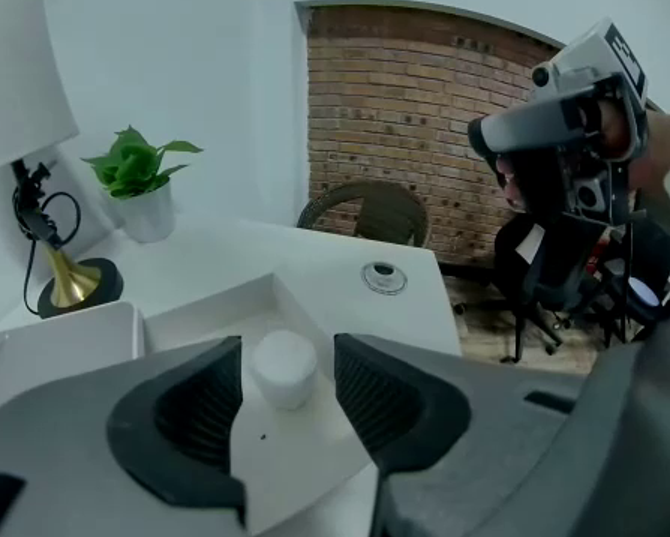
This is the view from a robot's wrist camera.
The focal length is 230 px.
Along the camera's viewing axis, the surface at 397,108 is 95.2 centimeters out.
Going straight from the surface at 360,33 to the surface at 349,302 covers 120.2 centimeters.
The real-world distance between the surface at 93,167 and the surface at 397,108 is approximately 120.4 centimeters.
